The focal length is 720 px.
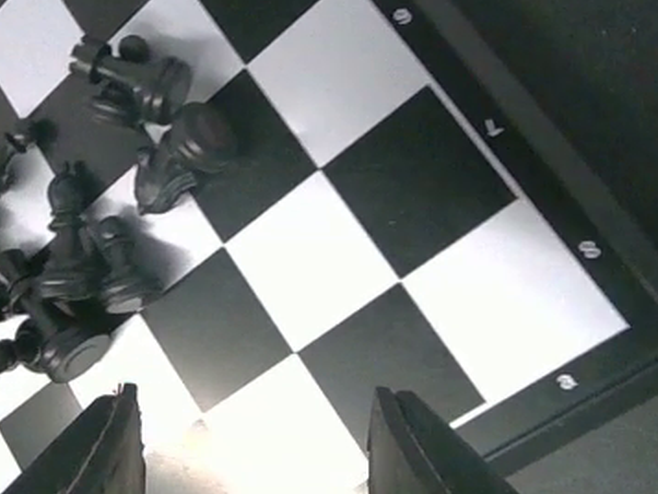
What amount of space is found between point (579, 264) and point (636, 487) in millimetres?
53

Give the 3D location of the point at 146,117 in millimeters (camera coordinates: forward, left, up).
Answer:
(168, 44, 31)

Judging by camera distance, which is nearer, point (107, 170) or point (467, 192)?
point (467, 192)

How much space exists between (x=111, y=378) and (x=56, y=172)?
58 millimetres

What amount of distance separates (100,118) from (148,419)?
0.079 meters

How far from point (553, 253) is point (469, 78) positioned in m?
0.040

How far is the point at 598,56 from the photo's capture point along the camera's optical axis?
0.530ft

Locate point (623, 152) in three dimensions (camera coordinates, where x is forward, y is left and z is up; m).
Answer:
(0.162, -0.063, 0.021)

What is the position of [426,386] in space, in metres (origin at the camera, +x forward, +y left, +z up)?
(0.165, -0.021, -0.030)

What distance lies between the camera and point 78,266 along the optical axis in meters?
0.176

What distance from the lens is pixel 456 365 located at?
0.533 ft

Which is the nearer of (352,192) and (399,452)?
(399,452)

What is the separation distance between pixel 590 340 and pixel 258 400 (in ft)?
0.247

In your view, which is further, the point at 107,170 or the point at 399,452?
the point at 107,170

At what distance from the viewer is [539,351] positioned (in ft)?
0.515

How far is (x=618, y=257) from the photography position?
150 millimetres

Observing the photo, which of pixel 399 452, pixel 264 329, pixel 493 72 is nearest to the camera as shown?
pixel 399 452

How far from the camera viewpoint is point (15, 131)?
0.185 m

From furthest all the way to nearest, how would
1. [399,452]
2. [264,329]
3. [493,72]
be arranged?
[264,329]
[493,72]
[399,452]

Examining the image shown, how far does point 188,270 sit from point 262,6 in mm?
67

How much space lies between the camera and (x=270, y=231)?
172 millimetres

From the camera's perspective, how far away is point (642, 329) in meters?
0.151

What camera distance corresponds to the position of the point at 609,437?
0.558 ft
